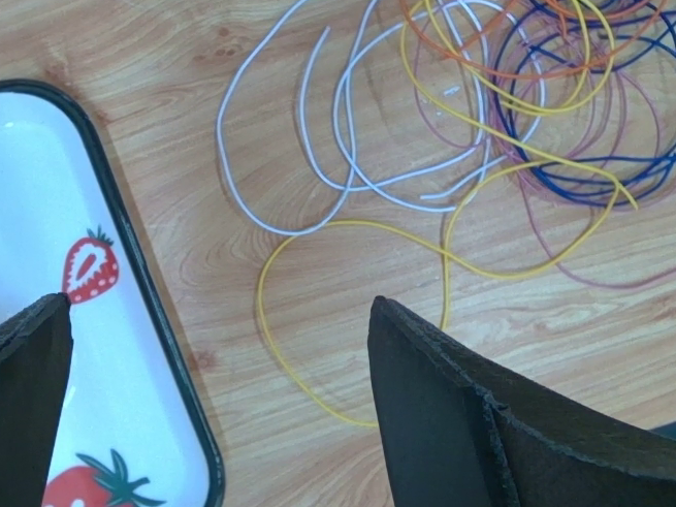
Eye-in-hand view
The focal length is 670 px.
The distance from the camera to the strawberry tray at <2, 210> is 33.6 cm.
Of the point at <333, 406> and the point at <6, 475>, the one farther from the camera is the point at <333, 406>.
The estimated depth of the point at <262, 147> from the camera is 35.9 cm.
